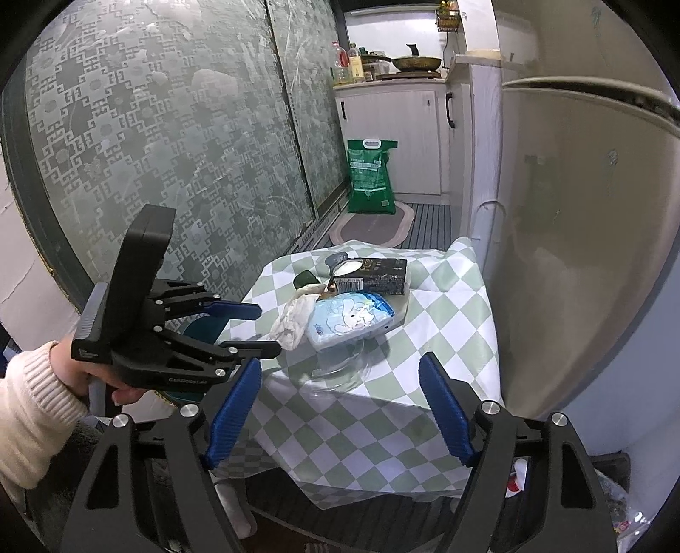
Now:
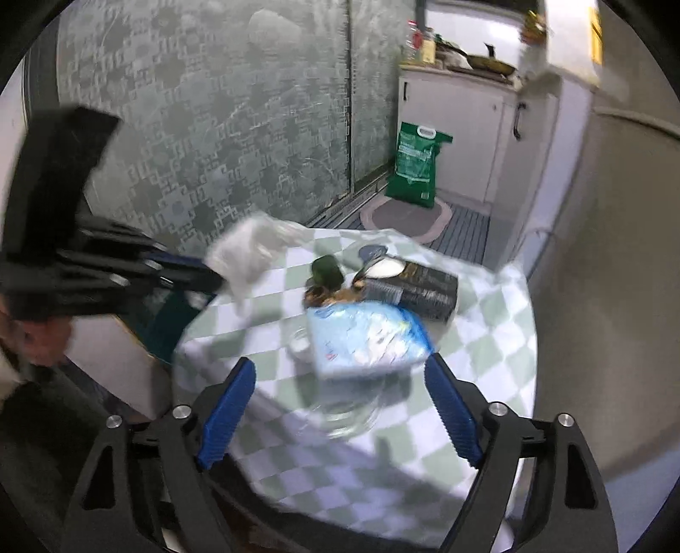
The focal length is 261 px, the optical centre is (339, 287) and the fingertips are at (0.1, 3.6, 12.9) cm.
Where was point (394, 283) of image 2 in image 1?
[356, 275]
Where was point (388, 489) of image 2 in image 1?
[395, 432]
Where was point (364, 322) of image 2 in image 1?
[339, 306]
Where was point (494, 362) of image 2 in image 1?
[451, 314]
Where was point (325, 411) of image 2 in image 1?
[328, 377]
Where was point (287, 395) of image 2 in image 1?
[298, 375]
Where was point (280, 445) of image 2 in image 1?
[303, 425]
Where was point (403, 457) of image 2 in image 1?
[394, 396]
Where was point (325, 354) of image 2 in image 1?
[315, 333]
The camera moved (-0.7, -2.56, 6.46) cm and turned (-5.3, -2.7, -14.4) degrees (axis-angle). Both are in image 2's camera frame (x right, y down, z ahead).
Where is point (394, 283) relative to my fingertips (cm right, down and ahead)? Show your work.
In image 1: (356, 275)
Lens distortion: small
With the camera's turn undone = (356, 275) rotated by (5.3, 2.7, 14.4) degrees = (374, 257)
Parallax in y = 257 - 283 = -26 px
Pixels from centre = 257 - 287 = -30 px
Depth = (focal length × move down - pixels from centre × move ahead) / parallax = (261 × (-2.56) - (-30) × 6.46) / (-26) = (-668.16 - (-193.8)) / (-26) = -474.36 / (-26) = 18.2 cm
Right of the camera = (x - centre x) × depth / focal length = (394 - 339) × 18.2 / 261 = 3.8 cm
Down from the camera = (y - centre y) × depth / focal length = (283 - 287) × 18.2 / 261 = -0.3 cm
From the fingertips = (right, down, depth) - fingertips = (3.8, -0.3, 18.2) - (0.1, 3.6, 12.9) = (3.7, -3.9, 5.3) cm
Would the fingertips close on that exact spot? no
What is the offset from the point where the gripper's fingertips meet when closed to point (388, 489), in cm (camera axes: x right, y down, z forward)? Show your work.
In image 1: (395, 432)
Lens distortion: too large to triangulate
Estimated depth ≈ 13.9 cm
Right of the camera ≈ 3.4 cm
Down from the camera ≈ 14.1 cm
From the fingertips = (right, down, depth) - fingertips = (3.4, 14.1, 13.9) - (0.1, 3.6, 12.9) = (3.3, 10.5, 1.0) cm
Would the fingertips close on that exact spot? no
